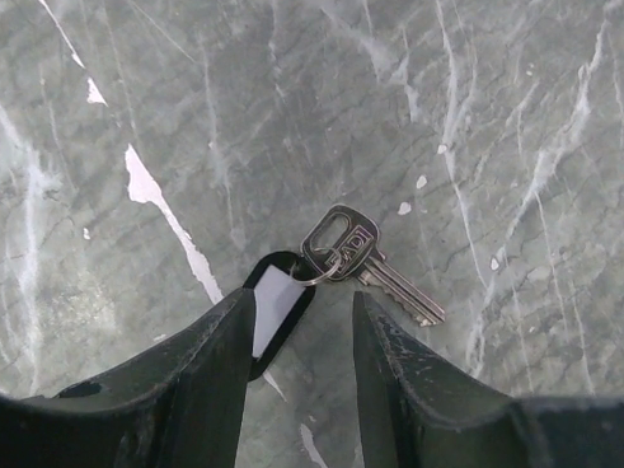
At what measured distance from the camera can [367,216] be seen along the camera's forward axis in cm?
16.9

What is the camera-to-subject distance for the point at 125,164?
0.579 ft

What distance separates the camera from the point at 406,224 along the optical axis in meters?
0.168

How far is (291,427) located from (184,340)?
78mm

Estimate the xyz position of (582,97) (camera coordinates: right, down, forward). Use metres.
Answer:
(0.092, -0.047, 0.167)

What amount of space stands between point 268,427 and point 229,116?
10.7 centimetres

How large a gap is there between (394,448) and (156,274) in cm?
12.8

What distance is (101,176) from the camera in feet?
0.580

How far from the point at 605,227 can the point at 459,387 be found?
11.7 cm

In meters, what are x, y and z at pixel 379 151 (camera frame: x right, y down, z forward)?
(0.023, -0.028, 0.171)

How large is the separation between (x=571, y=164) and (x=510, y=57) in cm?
4.2

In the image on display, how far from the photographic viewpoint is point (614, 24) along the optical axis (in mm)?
169

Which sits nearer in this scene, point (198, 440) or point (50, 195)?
point (198, 440)

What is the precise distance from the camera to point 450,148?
0.554 feet

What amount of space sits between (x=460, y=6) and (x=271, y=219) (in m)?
0.099

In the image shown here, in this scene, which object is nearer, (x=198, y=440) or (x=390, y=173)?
(x=198, y=440)

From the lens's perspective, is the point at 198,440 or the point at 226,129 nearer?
the point at 198,440

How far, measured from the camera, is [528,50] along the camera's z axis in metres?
0.170

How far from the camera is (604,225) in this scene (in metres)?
0.163

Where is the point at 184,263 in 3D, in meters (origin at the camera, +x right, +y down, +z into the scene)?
(-0.044, 0.010, 0.172)

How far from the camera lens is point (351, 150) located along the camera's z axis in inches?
6.74
